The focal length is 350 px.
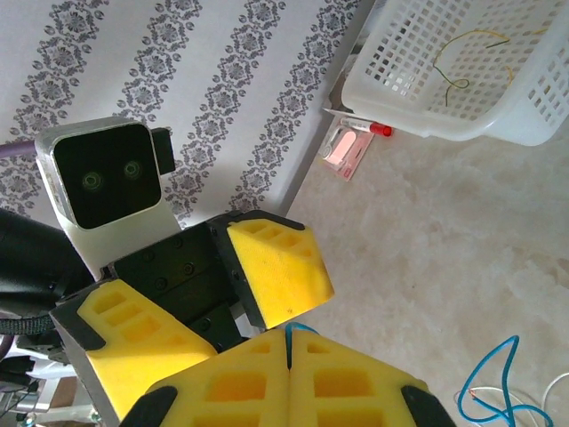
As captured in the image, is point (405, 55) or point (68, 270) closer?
point (68, 270)

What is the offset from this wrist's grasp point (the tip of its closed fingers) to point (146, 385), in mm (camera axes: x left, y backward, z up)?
(41, -8, -14)

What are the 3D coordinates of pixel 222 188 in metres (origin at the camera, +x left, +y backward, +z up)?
(0.131, -0.741, 0.061)

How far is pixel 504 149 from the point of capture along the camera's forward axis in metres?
0.34

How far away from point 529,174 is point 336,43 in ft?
1.74

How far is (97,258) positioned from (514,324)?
0.31 meters

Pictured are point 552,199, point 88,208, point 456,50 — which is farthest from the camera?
point 456,50

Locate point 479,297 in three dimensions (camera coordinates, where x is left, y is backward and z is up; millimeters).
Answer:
(-176, -314, -73)

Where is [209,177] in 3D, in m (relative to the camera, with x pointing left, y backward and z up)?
(0.156, -0.725, 0.082)

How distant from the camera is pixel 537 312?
0.27 m

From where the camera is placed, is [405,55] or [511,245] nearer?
[511,245]

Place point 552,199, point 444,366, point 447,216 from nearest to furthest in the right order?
point 552,199
point 444,366
point 447,216

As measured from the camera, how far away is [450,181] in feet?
1.27

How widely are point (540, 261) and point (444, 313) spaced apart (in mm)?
96

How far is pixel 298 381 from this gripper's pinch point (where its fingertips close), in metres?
0.03

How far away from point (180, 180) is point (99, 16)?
0.31m

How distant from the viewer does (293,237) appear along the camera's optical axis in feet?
0.53

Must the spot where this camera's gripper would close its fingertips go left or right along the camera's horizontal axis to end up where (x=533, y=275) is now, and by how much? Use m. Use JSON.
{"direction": "right", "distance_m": 0.202}

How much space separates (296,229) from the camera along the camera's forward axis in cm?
16.8

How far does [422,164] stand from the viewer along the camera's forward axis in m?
0.44

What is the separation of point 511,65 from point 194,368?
431 mm

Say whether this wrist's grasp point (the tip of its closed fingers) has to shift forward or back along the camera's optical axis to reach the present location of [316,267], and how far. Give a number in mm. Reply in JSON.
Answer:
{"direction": "forward", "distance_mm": 46}

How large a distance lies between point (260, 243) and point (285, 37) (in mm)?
641

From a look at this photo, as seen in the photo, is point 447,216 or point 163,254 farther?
point 447,216

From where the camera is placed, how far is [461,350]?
0.31m

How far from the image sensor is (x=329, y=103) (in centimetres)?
64.4

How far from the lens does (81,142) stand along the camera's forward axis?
0.475 feet
